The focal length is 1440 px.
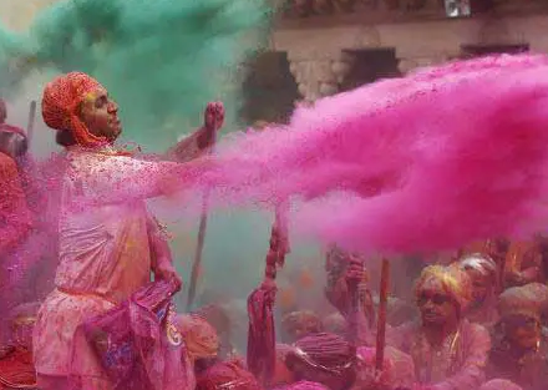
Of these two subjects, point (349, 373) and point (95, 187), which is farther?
point (349, 373)

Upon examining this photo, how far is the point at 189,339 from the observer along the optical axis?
732 centimetres

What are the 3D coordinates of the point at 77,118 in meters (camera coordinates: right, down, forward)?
(-0.85, -0.33, 6.20)

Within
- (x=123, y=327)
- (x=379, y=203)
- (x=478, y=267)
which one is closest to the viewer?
(x=123, y=327)

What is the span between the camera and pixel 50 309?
242 inches

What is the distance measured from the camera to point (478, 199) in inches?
277

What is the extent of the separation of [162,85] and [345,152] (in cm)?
607

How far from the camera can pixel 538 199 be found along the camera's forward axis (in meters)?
7.29

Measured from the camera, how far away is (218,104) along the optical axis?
6993 mm

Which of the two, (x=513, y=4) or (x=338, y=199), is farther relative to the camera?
(x=513, y=4)

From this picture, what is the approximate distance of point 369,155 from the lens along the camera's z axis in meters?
6.87

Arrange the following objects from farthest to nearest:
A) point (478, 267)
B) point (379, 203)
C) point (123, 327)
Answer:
point (478, 267) → point (379, 203) → point (123, 327)

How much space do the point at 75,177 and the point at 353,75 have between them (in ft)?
48.5

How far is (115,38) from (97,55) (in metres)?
0.23

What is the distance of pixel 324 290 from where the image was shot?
440 inches

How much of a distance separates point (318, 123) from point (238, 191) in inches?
23.3

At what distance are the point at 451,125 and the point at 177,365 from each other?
5.72 feet

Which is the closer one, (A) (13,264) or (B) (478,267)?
(A) (13,264)

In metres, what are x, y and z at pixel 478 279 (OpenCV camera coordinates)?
(1.34, 0.55, 9.47)

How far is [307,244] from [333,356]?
4481mm

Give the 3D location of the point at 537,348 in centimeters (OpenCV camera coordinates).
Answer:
(153, 89, 843)

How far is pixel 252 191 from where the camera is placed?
6764 millimetres

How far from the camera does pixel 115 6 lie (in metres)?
12.4
